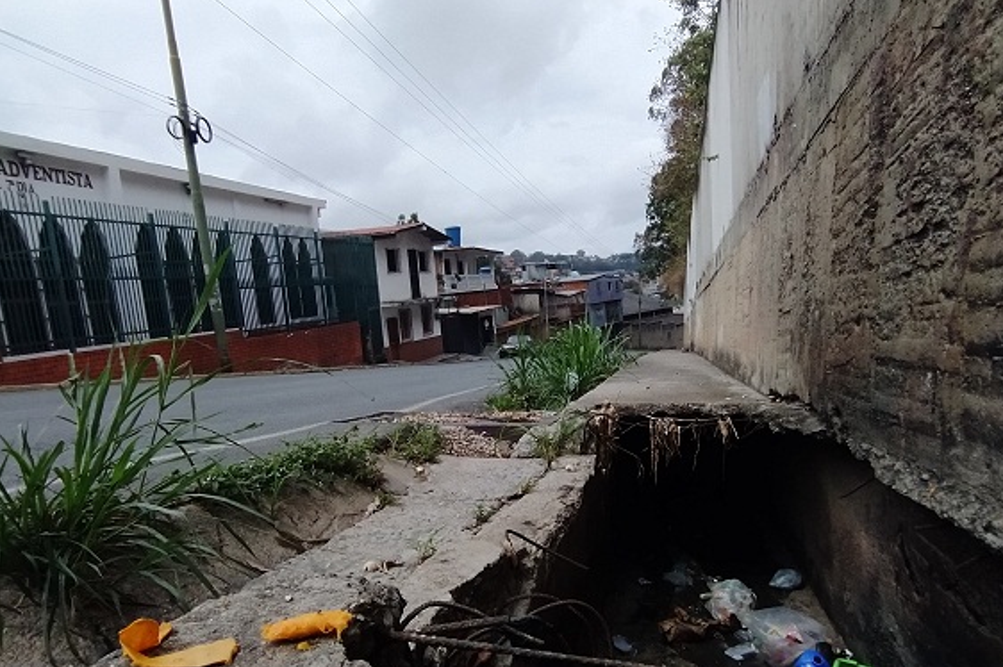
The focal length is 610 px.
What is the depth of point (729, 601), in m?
3.791
